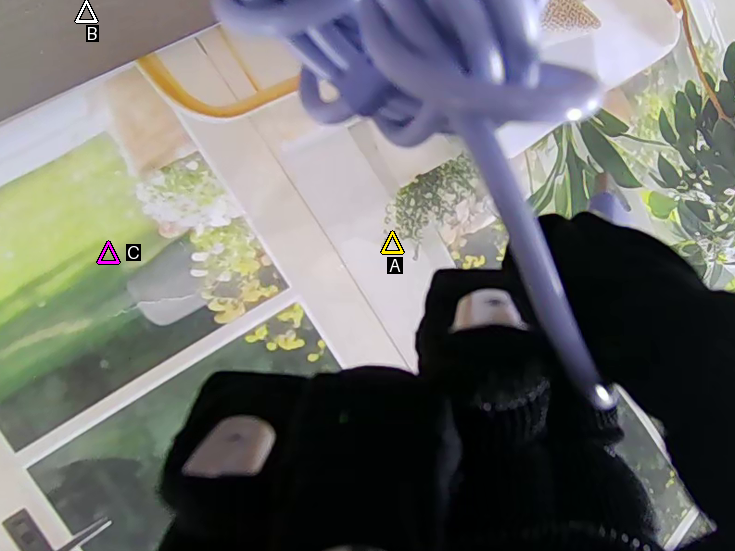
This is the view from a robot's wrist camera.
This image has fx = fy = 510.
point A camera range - 42.8cm
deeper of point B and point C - Point C
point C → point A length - 21.3cm
